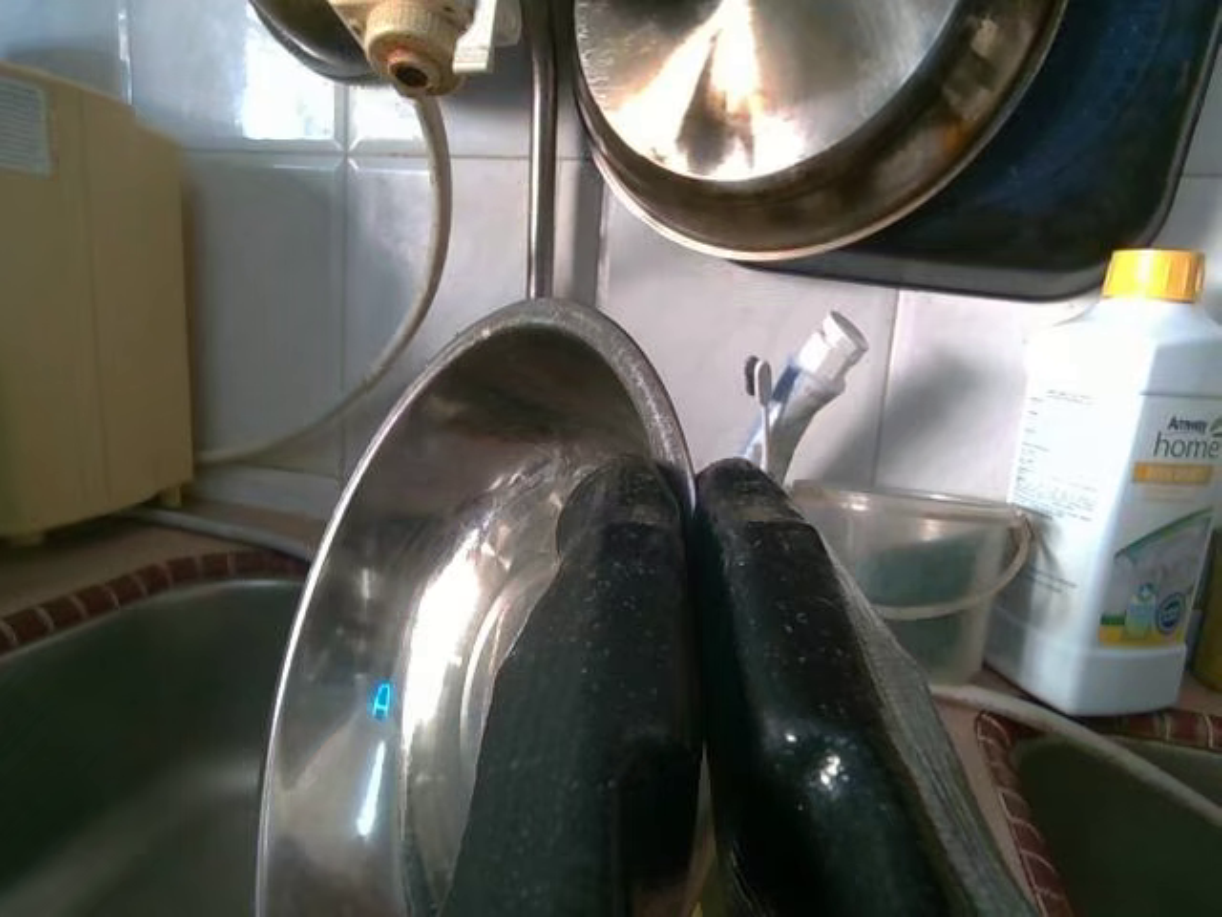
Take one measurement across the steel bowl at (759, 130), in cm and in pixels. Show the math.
Real size ~ 21.3 cm
Edges: (589, 130), (993, 130)
Apparent size = 993 - 589 = 404 px
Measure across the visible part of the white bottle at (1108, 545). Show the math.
Real size ~ 22.1 cm
Edges: (1085, 713), (1149, 252)
Apparent size = sqrt((1149 - 1085)**2 + (713 - 252)**2) = 465 px
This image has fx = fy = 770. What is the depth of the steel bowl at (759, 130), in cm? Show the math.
Depth = focal length * real size / apparent size = 770 * 21.3 / 404 = 40.6 cm
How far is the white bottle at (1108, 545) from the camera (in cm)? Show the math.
Depth = focal length * real size / apparent size = 770 * 22.1 / 465 = 36.6 cm
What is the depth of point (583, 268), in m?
0.501
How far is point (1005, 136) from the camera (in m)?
0.375
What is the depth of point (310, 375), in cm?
56.9
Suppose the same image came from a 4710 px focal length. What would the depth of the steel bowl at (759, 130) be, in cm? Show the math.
Depth = focal length * real size / apparent size = 4710 * 21.3 / 404 = 248.3 cm
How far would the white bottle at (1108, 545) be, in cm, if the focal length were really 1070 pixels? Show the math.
Depth = focal length * real size / apparent size = 1070 * 22.1 / 465 = 50.9 cm
